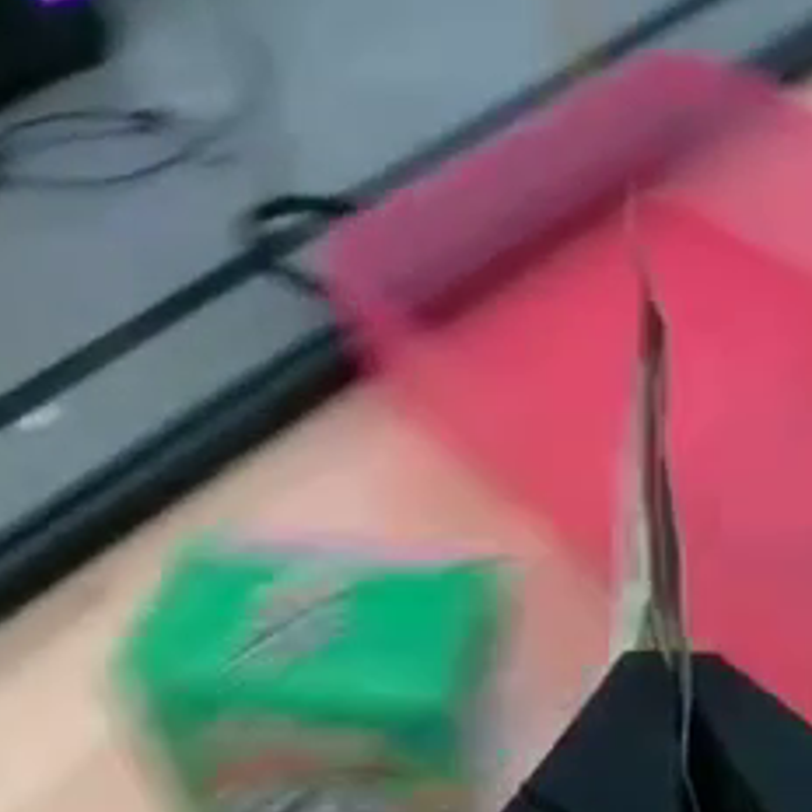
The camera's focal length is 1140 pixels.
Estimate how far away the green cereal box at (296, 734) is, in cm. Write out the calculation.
True size ~ 7.0 cm
Edges: (147, 724), (472, 747)
Size in pixels = sqrt((472 - 147)**2 + (747 - 724)**2) = 326 px
Distance from the camera = focal length * true size / size in pixels = 1140 * 7.0 / 326 = 24.5 cm
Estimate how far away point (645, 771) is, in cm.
8.0
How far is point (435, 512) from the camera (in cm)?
40.1
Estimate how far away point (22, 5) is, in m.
2.181
